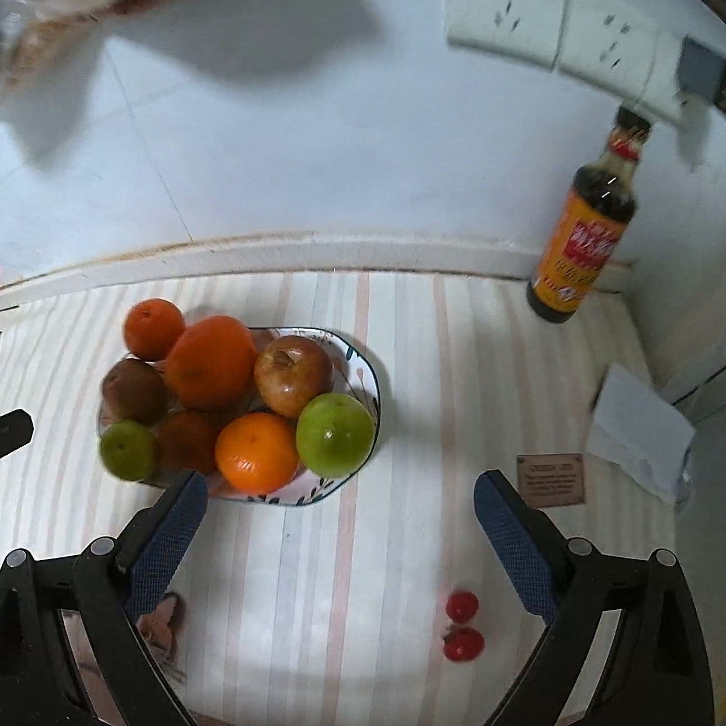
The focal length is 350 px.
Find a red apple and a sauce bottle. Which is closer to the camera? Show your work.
Red apple: at (293, 370), depth ≈ 25.6 cm
Sauce bottle: at (600, 205), depth ≈ 19.7 cm
Depths: 19.7 < 25.6
Answer: sauce bottle
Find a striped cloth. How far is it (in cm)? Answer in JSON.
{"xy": [315, 620], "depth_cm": 22.8}
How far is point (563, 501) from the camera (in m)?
0.251
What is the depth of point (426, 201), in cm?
30.0
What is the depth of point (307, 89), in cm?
20.3
